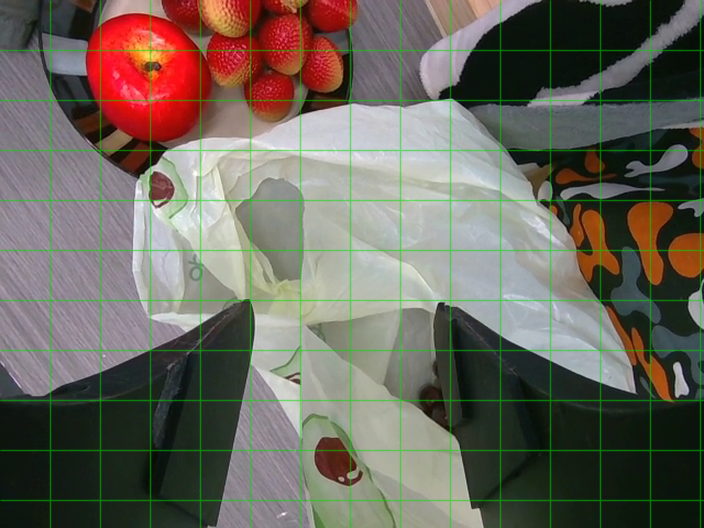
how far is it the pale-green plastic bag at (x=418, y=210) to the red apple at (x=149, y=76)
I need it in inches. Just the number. 7.4
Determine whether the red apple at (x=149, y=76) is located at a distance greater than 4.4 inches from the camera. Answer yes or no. yes
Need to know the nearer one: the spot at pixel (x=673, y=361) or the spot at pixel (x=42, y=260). spot at pixel (x=673, y=361)
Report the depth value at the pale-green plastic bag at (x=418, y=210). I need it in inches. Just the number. 10.9
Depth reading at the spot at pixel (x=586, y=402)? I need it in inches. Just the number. 2.7
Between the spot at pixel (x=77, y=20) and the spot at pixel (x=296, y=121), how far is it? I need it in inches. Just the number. 8.1
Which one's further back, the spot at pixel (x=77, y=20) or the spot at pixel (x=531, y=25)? spot at pixel (x=77, y=20)
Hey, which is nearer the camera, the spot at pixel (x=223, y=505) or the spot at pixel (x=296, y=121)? spot at pixel (x=296, y=121)
